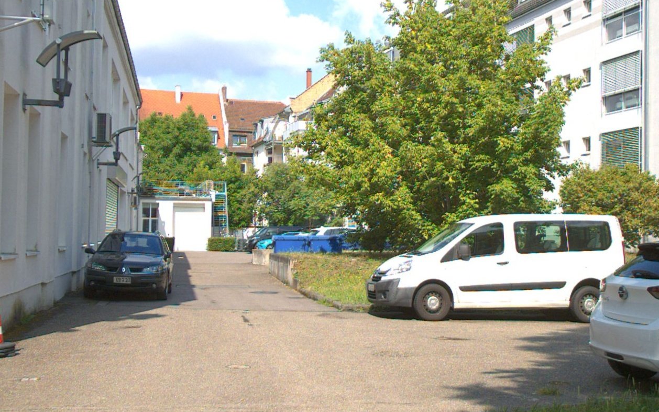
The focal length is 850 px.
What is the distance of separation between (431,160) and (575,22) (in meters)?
20.6

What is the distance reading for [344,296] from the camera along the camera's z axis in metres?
18.2

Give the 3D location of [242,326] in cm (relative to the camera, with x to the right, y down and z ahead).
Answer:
(-139, 182, 1346)

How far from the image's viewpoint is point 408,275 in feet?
51.5

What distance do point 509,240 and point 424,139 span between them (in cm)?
1075

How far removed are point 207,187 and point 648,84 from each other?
160 ft

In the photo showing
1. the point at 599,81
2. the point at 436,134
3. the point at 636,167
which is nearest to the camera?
the point at 436,134

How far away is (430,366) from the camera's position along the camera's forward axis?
897 cm

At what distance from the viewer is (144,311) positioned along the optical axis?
16022 mm

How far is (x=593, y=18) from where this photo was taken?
39.1 m

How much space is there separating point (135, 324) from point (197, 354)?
3.82 m

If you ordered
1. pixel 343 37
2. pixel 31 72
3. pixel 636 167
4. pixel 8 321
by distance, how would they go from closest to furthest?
pixel 8 321 < pixel 31 72 < pixel 343 37 < pixel 636 167

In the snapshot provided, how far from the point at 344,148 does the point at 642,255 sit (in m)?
17.2

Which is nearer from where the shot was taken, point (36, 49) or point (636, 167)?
point (36, 49)

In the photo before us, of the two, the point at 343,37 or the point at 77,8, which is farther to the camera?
the point at 343,37

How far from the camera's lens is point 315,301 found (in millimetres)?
19289

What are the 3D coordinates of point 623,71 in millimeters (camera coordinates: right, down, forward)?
(12725, -5540, 36794)

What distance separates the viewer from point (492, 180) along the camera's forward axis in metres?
23.9

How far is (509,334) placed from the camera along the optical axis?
1228cm

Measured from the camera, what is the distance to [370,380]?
8.18m

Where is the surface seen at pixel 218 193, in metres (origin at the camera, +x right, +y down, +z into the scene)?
(-10.21, -1.14, 77.46)

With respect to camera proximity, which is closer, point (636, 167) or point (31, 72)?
point (31, 72)

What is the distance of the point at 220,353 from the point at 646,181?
24004 mm
